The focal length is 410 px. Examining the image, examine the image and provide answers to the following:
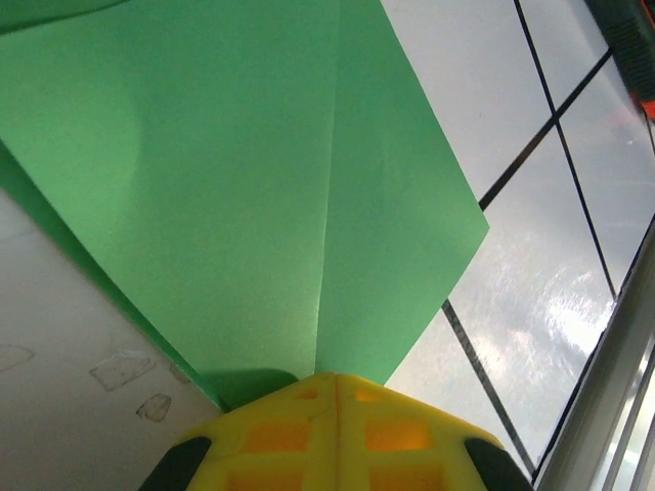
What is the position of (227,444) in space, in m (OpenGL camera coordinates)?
(-0.015, -0.031, -0.063)

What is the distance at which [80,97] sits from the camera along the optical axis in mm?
67

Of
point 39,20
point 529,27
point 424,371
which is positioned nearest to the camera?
point 39,20

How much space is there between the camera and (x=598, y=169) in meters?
0.188

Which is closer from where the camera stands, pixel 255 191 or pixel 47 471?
pixel 47 471

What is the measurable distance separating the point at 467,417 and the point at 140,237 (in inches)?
4.34

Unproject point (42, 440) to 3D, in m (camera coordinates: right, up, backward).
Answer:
(-0.045, -0.031, -0.064)

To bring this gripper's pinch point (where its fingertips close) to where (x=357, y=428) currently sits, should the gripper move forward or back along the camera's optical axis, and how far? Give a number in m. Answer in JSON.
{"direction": "back", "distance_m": 0.026}

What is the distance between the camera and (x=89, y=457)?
0.067 metres

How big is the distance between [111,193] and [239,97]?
3.3 centimetres

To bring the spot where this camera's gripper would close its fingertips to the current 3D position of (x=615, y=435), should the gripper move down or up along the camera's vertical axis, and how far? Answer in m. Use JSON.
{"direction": "down", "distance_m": 0.054}

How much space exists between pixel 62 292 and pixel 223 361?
3.1cm

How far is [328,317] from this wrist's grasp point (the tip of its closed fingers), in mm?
18

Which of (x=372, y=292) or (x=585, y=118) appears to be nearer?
(x=372, y=292)

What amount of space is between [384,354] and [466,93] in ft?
0.283

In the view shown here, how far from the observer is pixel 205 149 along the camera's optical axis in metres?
0.079

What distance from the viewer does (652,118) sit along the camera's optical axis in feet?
0.716

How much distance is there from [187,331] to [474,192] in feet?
0.322

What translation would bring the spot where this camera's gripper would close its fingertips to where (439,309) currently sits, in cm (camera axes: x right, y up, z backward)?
(3.2, 1.6, -2.6)

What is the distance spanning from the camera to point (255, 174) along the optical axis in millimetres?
86

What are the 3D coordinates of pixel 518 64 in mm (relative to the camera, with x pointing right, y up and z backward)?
(71, 68, -148)

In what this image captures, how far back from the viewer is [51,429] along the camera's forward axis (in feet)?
0.211

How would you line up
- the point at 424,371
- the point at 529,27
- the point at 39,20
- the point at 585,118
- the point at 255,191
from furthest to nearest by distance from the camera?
the point at 585,118, the point at 529,27, the point at 424,371, the point at 255,191, the point at 39,20

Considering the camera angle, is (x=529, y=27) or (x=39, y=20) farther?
(x=529, y=27)

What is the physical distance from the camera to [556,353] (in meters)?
0.162

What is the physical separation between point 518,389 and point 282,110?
0.414ft

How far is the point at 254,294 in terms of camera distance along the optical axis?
0.085m
